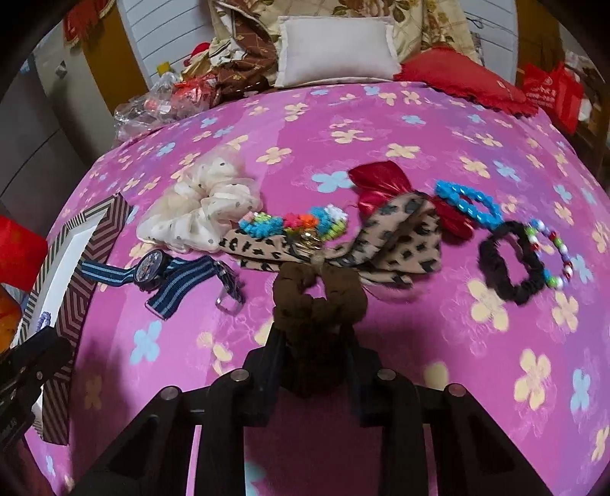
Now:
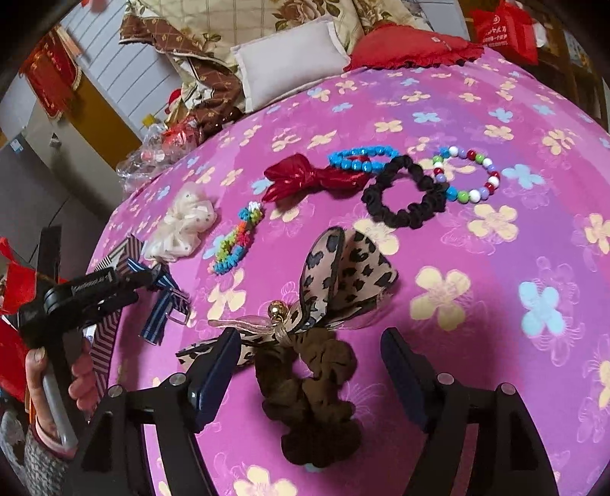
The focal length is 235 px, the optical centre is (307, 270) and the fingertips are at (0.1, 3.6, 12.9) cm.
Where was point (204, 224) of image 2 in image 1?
[243, 212]
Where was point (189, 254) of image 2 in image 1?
[214, 250]
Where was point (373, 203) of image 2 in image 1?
[496, 269]
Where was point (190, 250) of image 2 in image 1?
[217, 245]
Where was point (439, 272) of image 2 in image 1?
[534, 355]
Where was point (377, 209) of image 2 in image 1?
[499, 278]
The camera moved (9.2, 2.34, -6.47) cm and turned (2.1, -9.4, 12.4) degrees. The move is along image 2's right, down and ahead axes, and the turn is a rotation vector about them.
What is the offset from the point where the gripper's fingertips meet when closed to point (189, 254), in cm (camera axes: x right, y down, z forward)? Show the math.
Match in image 1: (214, 250)
Lens distortion: too large to triangulate
Depth by eye ≈ 24.8 cm
Right of the camera ≈ -13.7 cm
Down from the camera ≈ -1.9 cm
From the fingertips = (right, down, depth) − fingertips = (-13.7, -1.9, 24.8) − (0.1, 3.6, 12.9) = (-13.8, -5.5, 11.9) cm
Between the fingers? no
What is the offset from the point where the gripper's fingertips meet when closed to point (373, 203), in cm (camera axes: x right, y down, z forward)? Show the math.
Match in image 1: (496, 269)
Lens distortion: too large to triangulate
Depth by eye ≈ 15.9 cm
Right of the camera ≈ 4.7 cm
Down from the camera ≈ -4.8 cm
From the fingertips = (right, down, depth) − fingertips = (4.7, -4.8, 15.9) − (0.1, 3.6, 12.9) = (4.6, -8.4, 3.0) cm
Between the fingers? no
